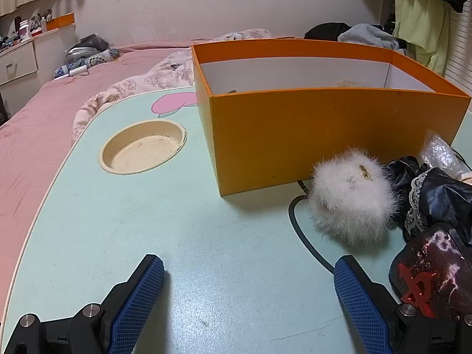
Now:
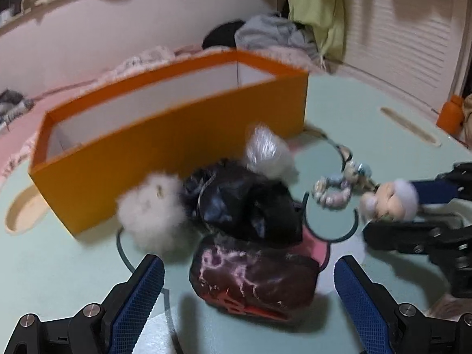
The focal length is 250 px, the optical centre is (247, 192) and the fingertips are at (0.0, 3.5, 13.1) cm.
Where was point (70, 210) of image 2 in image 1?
[229, 162]
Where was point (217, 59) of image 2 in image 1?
[370, 51]
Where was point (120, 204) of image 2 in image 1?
[318, 172]
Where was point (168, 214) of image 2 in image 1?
[386, 201]
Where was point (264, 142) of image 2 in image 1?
[443, 152]
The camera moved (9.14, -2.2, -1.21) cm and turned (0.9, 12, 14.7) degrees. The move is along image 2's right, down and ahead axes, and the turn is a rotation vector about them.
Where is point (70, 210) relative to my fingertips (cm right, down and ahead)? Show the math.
Match in image 1: (229, 162)
Lens distortion: too large to triangulate
Depth by eye ~ 14.8 cm
Right of the camera ~ -12.8 cm
Down from the camera ~ 1.3 cm
From the fingertips = (right, down, depth) - fingertips = (-12.8, 1.3, 14.8) - (0.0, 3.5, 13.1) = (-12.8, -2.2, 1.7) cm
Would closing now pinch that exact spot? no
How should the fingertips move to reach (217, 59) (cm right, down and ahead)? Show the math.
Match in image 1: (370, 51)
Lens distortion: too large to triangulate
Depth by eye ~ 27.1 cm
Right of the camera ~ -3.6 cm
Down from the camera ~ -16.2 cm
From the fingertips = (right, down, depth) - fingertips = (-3.6, -16.2, 27.1) - (0.0, 3.5, 13.1) = (-3.6, -19.7, 14.0) cm
Would closing now pinch that exact spot? no
